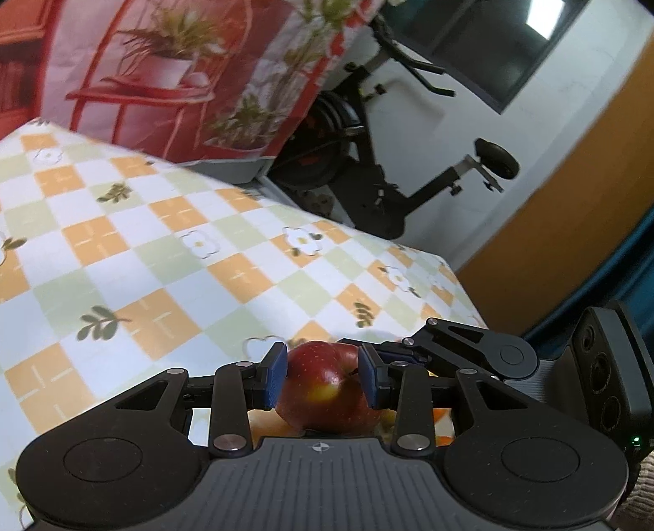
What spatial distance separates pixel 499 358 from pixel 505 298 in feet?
2.745

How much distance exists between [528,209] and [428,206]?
0.725 meters

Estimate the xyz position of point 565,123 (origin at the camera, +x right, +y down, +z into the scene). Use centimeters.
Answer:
(110.5, -66.9, 101.5)

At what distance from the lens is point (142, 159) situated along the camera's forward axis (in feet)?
1.183

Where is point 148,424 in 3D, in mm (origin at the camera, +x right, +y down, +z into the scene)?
(-43, 38, 58)

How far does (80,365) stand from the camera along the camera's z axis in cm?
16.2

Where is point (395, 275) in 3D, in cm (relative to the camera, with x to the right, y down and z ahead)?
(11.4, 1.6, 51.4)

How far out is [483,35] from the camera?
113.5 centimetres

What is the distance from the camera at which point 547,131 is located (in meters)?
1.077

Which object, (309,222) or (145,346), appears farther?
(309,222)

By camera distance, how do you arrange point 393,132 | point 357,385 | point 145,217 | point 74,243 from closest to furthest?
1. point 357,385
2. point 74,243
3. point 145,217
4. point 393,132

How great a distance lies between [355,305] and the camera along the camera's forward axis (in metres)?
0.396

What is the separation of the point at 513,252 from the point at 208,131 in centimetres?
103.0

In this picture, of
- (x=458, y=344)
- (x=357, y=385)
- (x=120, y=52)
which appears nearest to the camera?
(x=357, y=385)

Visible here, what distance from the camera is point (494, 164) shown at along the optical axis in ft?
3.307

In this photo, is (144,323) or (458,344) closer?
(458,344)

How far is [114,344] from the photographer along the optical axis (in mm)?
191

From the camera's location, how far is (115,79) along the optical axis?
49.2 centimetres

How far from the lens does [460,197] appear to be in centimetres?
138.7

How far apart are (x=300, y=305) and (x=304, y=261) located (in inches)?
3.05

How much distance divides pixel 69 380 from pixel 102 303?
74 mm

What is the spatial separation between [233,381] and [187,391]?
1.6 cm

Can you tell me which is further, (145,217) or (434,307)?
(434,307)
